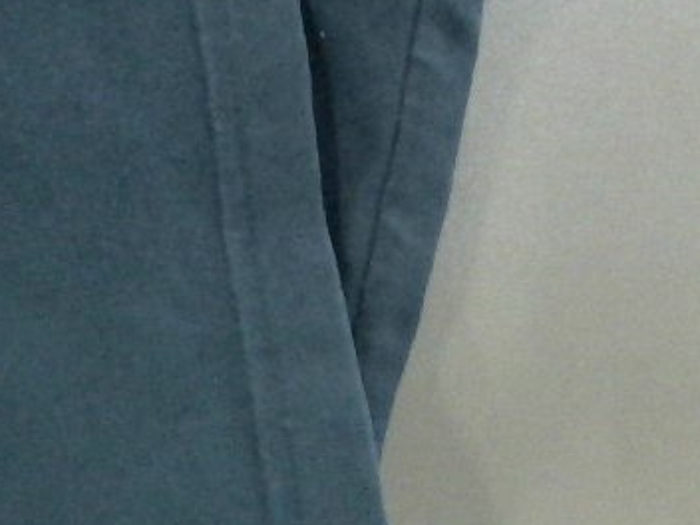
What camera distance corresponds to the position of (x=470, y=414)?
205mm

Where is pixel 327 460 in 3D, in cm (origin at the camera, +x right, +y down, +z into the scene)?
(-0.5, 4.0, 18.7)

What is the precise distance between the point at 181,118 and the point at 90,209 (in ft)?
0.088

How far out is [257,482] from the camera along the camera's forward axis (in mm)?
186

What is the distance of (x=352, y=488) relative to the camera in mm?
187

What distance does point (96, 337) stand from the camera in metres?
0.183

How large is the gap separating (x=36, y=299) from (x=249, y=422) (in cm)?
4.9

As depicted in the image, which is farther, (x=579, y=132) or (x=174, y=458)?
(x=579, y=132)

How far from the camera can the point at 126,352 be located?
183 mm

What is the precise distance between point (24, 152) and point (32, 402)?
0.164 feet

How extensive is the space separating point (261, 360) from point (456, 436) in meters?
0.048

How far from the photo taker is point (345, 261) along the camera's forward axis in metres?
0.196

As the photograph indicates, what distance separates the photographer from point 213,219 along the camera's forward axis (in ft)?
0.624

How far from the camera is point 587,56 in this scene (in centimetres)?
21.4

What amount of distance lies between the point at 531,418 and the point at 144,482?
86 mm

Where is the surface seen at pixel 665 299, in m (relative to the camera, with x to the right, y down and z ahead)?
(0.072, 0.008, 0.216)

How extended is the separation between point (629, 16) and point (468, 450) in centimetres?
10.7

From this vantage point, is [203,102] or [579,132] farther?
[579,132]

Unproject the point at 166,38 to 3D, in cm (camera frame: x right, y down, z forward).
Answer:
(-3.9, -4.7, 19.0)

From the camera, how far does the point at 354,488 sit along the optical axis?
7.35 inches

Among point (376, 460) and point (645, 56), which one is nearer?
point (376, 460)
